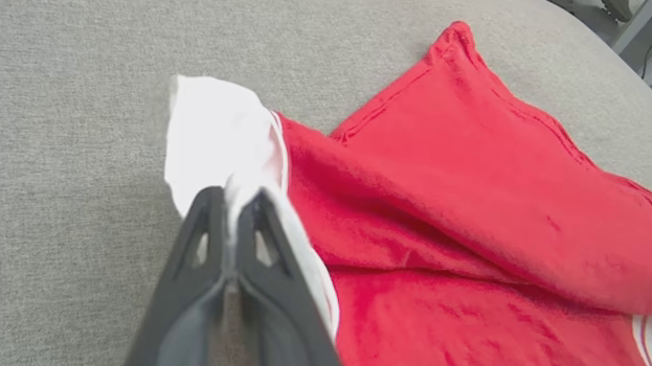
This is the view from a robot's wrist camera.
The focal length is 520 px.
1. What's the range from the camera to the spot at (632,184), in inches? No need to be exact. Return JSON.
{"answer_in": 17}
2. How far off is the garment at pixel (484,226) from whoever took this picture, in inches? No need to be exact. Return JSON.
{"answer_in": 11}
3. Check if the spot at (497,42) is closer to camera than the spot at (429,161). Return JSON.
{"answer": false}
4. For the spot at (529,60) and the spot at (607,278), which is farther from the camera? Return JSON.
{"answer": "spot at (529,60)"}
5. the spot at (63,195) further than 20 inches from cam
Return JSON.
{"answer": false}
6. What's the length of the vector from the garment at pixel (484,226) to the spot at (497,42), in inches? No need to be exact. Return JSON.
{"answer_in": 11}
